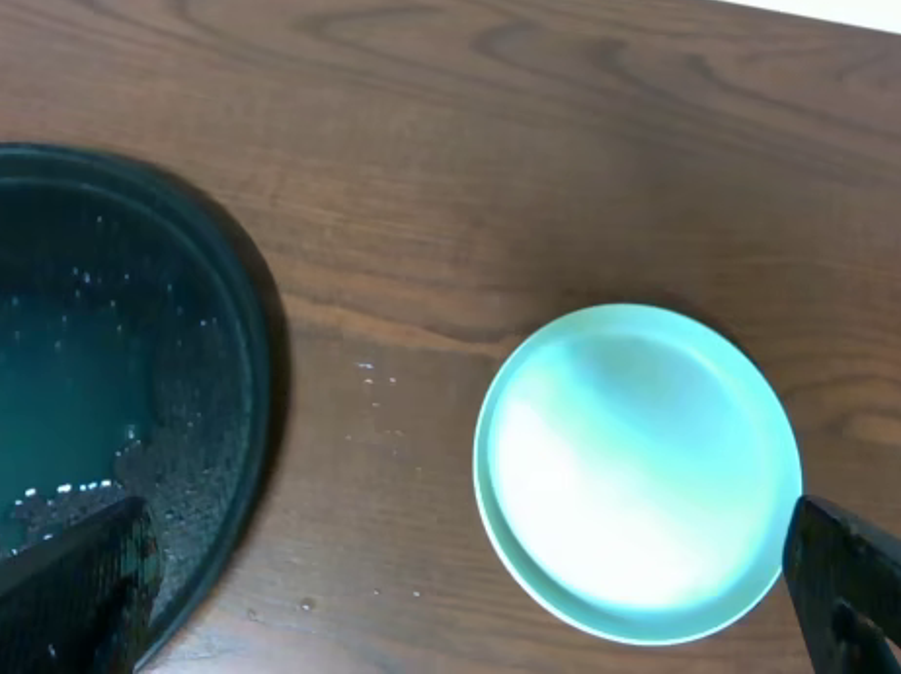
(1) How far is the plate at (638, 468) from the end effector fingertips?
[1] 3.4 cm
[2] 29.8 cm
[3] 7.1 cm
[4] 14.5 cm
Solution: 2
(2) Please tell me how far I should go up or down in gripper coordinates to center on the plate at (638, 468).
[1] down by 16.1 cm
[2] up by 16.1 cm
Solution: 1
